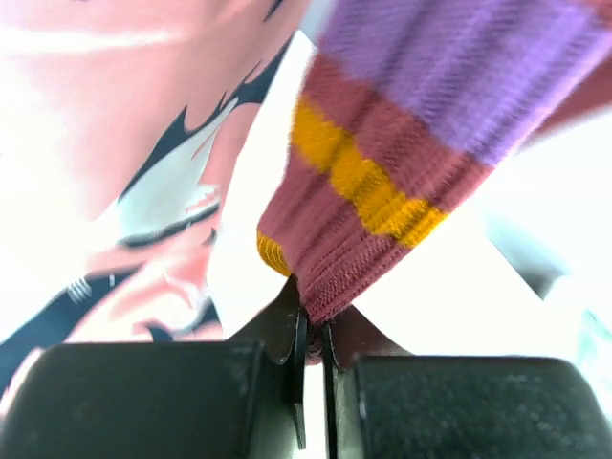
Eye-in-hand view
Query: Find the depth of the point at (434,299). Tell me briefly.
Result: 395 mm or so.
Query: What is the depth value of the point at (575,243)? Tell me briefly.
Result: About 428 mm.
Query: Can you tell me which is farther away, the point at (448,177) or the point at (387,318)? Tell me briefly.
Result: The point at (387,318), I'd say.
